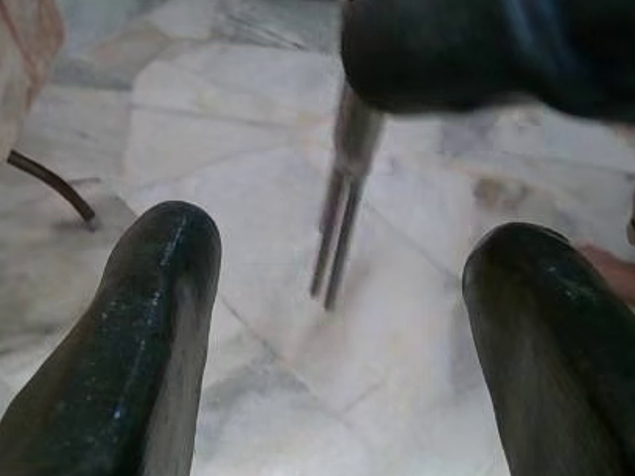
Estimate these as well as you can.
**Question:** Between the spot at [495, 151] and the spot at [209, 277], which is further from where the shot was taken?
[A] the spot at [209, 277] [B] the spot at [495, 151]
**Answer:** [B]

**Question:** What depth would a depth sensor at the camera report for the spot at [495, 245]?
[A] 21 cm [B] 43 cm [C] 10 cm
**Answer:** [C]

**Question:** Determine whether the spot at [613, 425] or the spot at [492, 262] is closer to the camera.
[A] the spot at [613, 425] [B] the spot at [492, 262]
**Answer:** [A]

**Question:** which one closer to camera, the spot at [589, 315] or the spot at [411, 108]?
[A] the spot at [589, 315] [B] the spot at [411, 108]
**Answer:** [A]

